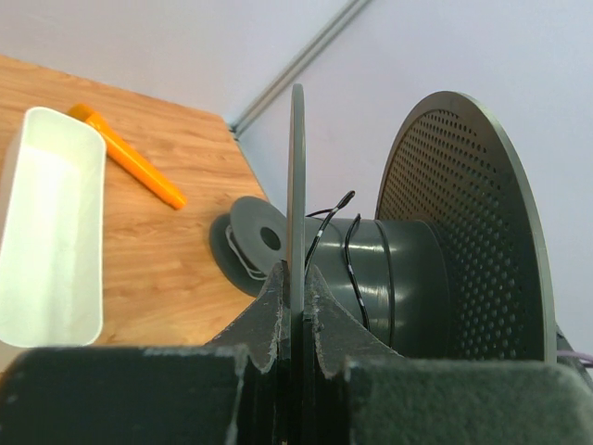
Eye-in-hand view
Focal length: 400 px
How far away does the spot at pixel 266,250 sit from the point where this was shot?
I'd say 751 mm.
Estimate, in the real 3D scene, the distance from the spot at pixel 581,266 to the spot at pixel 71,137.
Roughly 879 mm in a straight line.
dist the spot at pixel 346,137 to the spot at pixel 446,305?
The distance is about 855 mm.
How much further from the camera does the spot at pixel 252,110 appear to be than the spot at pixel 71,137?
The gap is 515 mm.
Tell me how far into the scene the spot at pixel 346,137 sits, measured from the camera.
It's about 967 mm away.
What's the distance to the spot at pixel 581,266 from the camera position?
It's roughly 716 mm from the lens.
